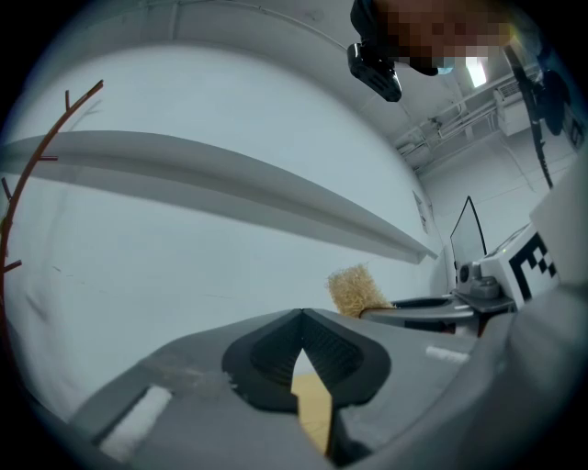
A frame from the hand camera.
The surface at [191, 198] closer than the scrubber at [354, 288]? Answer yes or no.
No

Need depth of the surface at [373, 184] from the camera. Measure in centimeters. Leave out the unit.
71.8

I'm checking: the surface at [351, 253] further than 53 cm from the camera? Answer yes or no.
Yes

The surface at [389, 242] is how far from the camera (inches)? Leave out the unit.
36.2

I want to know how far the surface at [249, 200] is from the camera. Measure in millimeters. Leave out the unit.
498

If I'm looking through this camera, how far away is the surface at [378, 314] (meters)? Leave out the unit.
0.112

